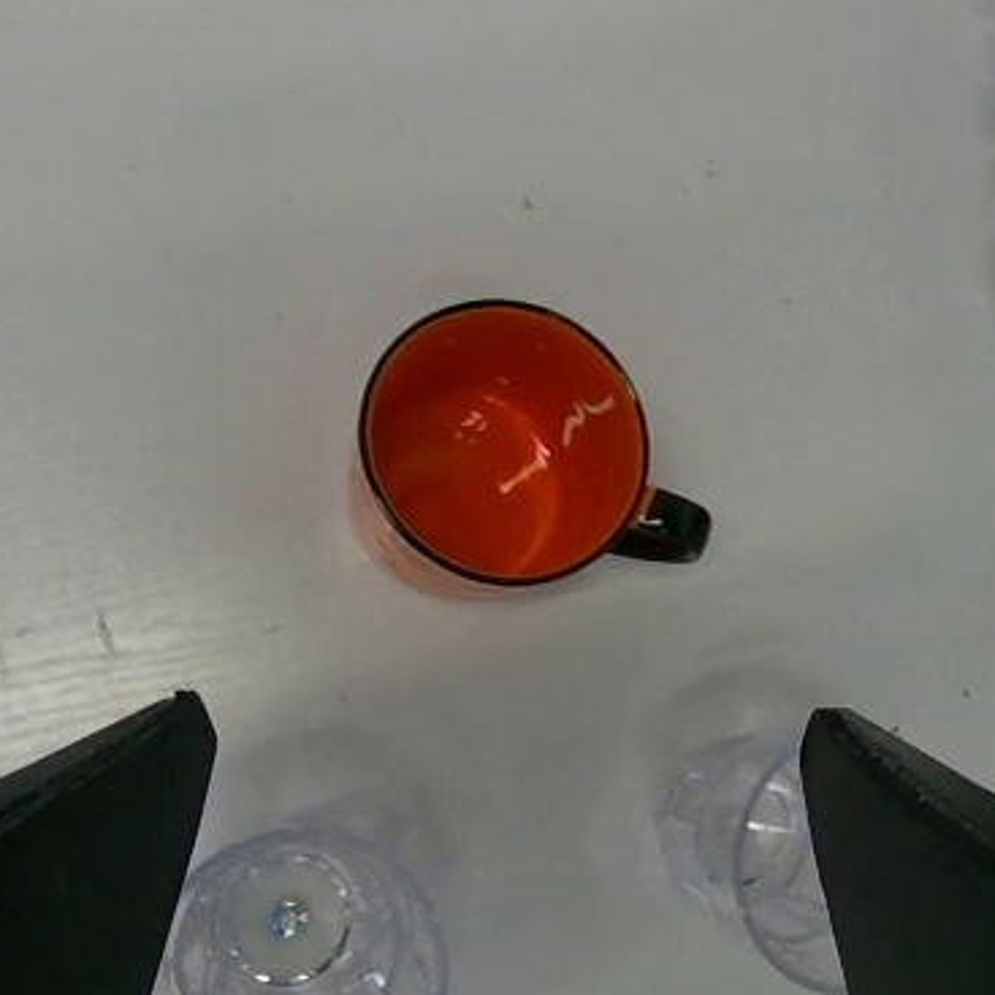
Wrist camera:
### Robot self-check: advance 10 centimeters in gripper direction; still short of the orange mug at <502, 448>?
yep

